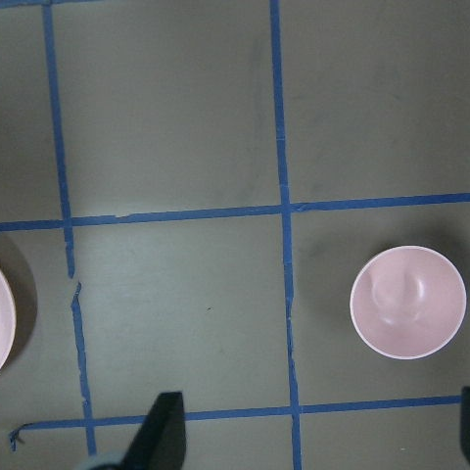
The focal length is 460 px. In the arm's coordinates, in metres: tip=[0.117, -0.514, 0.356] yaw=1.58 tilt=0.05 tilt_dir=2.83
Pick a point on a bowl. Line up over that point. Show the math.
Bowl: at (408, 294)
Spot straight below the gripper: (294, 268)
Gap right in the picture ≈ 0.131 m
Gap up in the picture ≈ -0.033 m
Picture right, in the arm's axes = (cos(yaw), sin(yaw)) = (cos(1.58), sin(1.58)) = (-0.009, 1.000)
Picture up, in the arm's axes = (-sin(yaw), cos(yaw)) = (-1.000, -0.009)
Move = gap right * picture right + gap up * picture up = 0.131 * (-0.009, 1.000) + (-0.033) * (-1.000, -0.009) = (0.032, 0.131) m
Goal = tip + move = (0.117, -0.514) + (0.032, 0.131) = (0.149, -0.383) m
Length of the move = sqrt(0.032^2 + 0.131^2) = 0.135 m
Lined up to begin with (within 0.02 m)? 0.135 >= 0.02, so no
